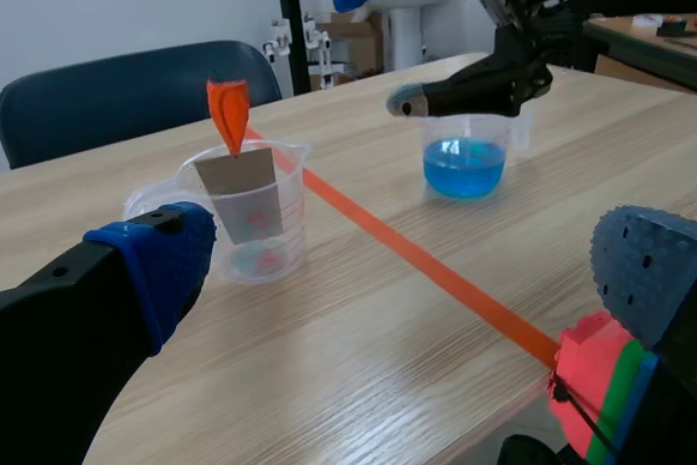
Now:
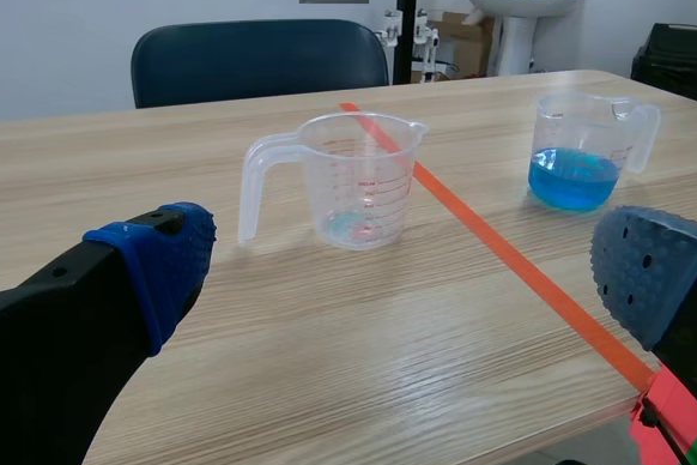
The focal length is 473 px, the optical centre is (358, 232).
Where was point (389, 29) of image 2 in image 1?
[279, 38]
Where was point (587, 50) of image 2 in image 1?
[471, 31]
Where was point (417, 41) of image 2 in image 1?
[309, 46]
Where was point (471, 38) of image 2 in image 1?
[362, 35]
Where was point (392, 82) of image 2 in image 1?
[289, 92]
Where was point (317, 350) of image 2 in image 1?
[235, 401]
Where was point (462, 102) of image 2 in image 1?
[355, 105]
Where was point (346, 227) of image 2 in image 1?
[248, 262]
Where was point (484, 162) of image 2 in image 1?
[382, 164]
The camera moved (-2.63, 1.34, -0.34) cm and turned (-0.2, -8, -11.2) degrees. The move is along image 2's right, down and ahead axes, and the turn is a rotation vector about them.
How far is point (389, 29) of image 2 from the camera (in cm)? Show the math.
Match in image 1: (279, 38)
Lens distortion: small
Without the rotation = (279, 38) rotated by (0.2, 8, 11.2) degrees = (384, 32)
Shift in x = 384 - 389 = -5 px, too small to triangulate
Estimated depth ~ 197.0 cm
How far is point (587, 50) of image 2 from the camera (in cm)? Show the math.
Match in image 1: (471, 31)
Lens distortion: small
Without the rotation = (471, 31) rotated by (0.2, 8, 11.2) degrees = (583, 53)
Shift in x = 583 - 587 = -4 px, too small to triangulate
Estimated depth ~ 255.9 cm
